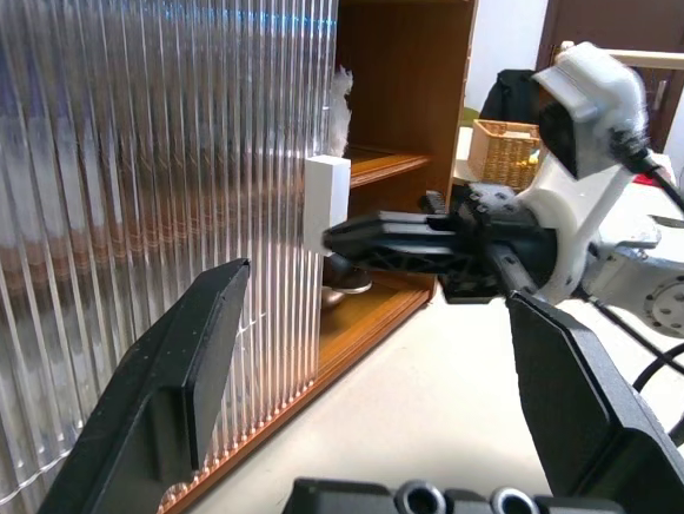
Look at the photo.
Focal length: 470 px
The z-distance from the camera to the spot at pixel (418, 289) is 50.2 cm.
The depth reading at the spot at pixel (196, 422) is 7.1 cm.
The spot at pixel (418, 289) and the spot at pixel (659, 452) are 43.9 cm apart.
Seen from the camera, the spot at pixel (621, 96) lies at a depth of 17.2 cm.
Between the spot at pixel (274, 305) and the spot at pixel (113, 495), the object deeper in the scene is the spot at pixel (274, 305).
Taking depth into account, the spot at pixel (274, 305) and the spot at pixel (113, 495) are 21.3 cm apart.
